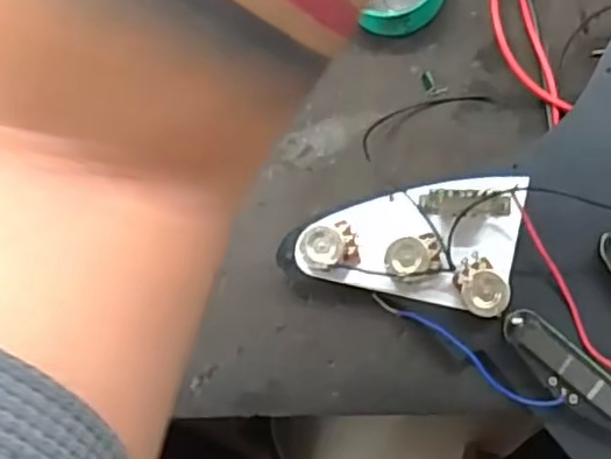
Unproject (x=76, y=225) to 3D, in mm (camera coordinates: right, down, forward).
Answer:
(-45, -1, 154)

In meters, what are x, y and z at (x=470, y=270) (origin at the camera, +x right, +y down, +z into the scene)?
(0.083, 0.021, 0.350)

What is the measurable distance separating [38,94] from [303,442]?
103.1cm

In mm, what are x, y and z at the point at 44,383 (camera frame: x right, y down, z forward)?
(-45, 28, 137)

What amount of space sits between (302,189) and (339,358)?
0.096 m

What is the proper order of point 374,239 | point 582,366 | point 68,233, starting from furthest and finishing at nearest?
point 374,239 > point 582,366 > point 68,233

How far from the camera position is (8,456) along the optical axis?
0.130 metres

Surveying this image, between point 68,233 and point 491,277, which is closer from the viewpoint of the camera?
point 68,233

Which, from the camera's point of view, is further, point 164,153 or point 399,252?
point 399,252

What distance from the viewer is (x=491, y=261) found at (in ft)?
1.164

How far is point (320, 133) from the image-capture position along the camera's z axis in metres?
0.411

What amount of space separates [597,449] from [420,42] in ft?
0.784

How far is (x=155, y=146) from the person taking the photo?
0.525ft

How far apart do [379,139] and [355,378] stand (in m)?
0.129

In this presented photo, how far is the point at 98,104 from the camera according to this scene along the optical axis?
0.155 m

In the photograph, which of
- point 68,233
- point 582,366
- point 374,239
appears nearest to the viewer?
point 68,233

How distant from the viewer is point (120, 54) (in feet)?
0.502

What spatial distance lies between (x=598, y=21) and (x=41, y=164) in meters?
0.326

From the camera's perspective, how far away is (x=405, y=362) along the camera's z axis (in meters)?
0.372

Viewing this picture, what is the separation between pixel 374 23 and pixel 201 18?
0.258 m

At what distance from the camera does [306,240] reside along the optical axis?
36.6 centimetres

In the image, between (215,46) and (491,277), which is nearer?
(215,46)

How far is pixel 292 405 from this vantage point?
0.384m
